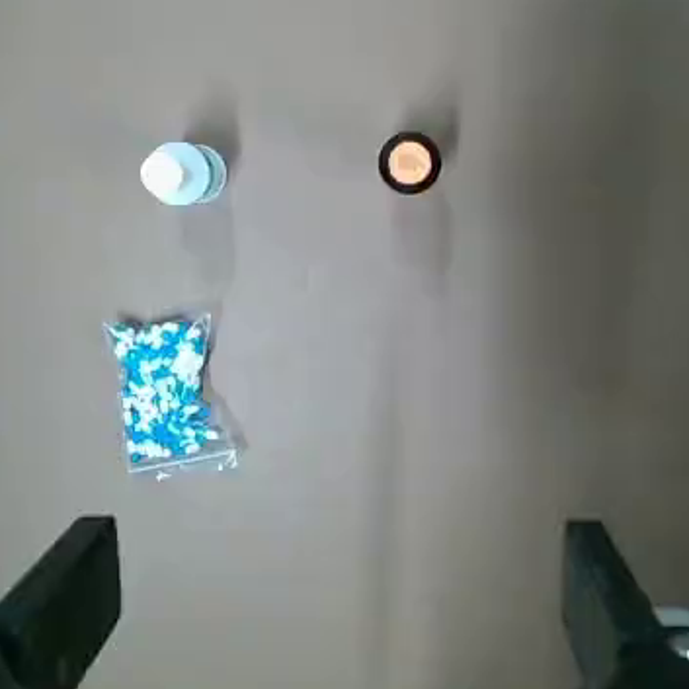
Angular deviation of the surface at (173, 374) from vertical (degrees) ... 80
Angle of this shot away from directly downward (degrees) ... 14
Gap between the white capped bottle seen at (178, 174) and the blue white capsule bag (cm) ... 9.7
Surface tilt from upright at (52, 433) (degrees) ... 90
